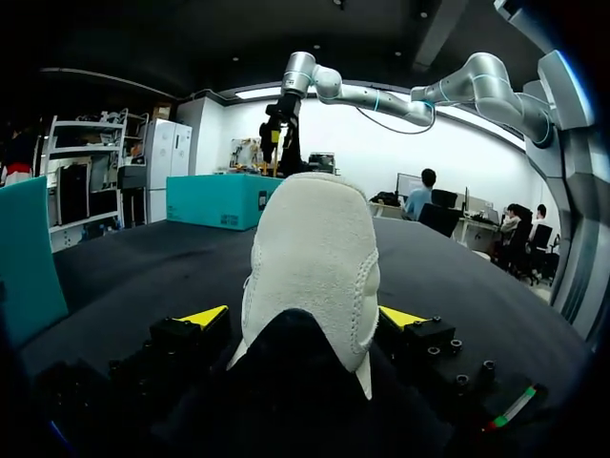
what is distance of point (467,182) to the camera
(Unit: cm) 255.3 cm.
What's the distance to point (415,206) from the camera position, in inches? 81.2 in.
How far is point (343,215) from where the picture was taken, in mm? 78 mm.
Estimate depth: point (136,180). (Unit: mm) 1761 mm.
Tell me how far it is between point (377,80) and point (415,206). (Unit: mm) 2050 mm.
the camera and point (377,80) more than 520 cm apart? No.
